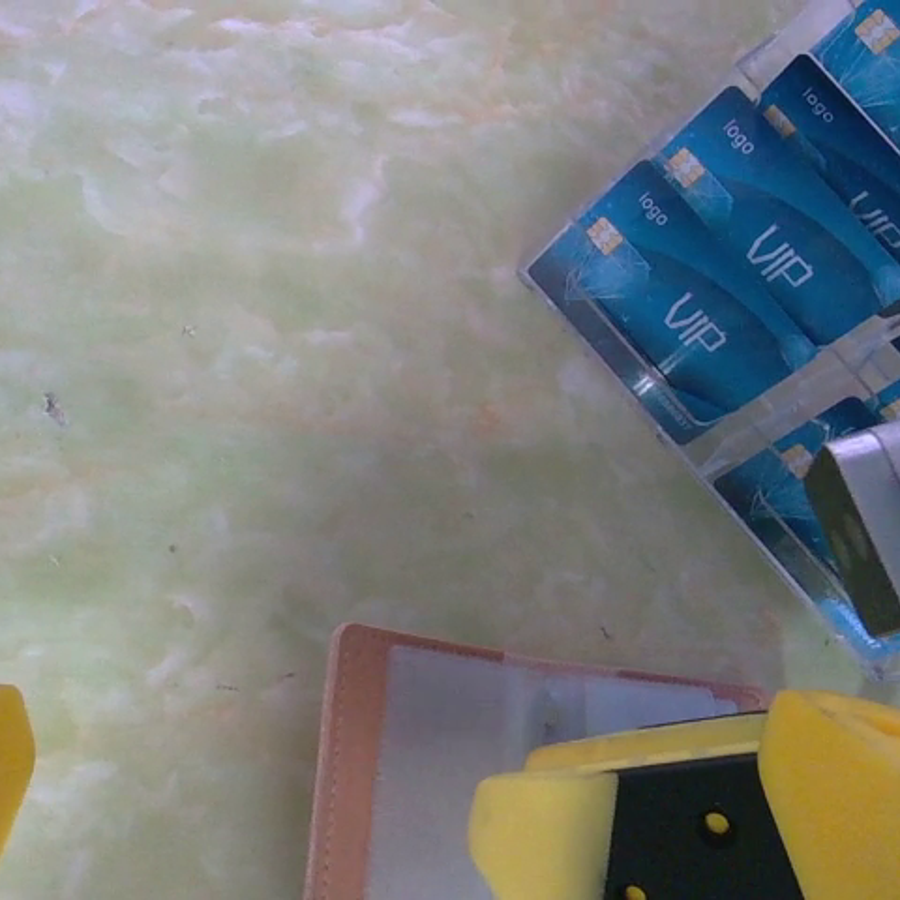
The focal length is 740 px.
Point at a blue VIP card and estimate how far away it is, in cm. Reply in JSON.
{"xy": [764, 201], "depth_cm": 23.7}
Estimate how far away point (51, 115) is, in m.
0.232
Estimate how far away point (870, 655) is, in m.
0.262
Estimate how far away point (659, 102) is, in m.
0.327
